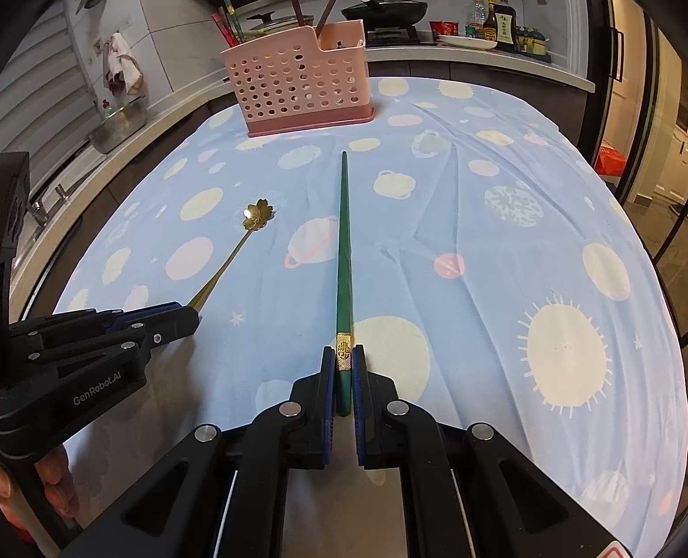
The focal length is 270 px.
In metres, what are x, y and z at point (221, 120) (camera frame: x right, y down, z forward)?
(-0.246, -0.322, 0.446)

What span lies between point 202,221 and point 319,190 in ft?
0.376

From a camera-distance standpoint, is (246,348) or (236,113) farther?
(236,113)

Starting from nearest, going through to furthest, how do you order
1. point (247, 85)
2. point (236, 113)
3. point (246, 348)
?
point (246, 348) → point (247, 85) → point (236, 113)

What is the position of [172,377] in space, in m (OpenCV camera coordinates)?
(-0.106, 0.060, 0.136)

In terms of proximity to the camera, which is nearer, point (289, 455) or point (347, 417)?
point (289, 455)

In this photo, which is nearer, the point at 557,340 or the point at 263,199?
the point at 557,340

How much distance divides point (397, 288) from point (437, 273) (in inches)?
1.01

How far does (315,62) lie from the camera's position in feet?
0.830

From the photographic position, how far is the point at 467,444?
2.39 inches

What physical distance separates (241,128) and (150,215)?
8.97 inches

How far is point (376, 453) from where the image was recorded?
62 millimetres

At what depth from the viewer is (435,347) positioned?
126mm

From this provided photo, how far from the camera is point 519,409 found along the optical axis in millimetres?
98

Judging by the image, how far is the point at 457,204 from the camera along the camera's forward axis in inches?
7.32

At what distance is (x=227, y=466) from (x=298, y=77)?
0.372 meters

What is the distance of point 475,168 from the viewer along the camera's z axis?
0.701ft

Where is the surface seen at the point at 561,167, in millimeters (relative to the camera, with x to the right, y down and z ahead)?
(233, -124, 207)

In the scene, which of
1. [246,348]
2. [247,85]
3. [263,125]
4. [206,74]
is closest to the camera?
[246,348]

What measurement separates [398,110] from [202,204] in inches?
11.12

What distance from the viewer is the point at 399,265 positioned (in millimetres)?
160

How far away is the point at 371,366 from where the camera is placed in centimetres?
12.6
